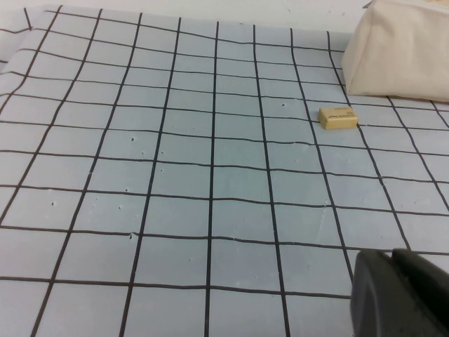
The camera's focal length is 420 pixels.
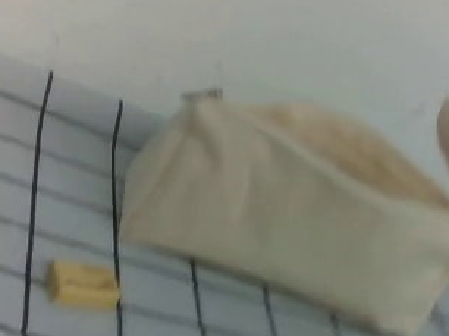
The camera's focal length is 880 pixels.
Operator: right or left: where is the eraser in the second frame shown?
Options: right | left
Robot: left
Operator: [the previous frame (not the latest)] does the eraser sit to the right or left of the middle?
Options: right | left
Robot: right
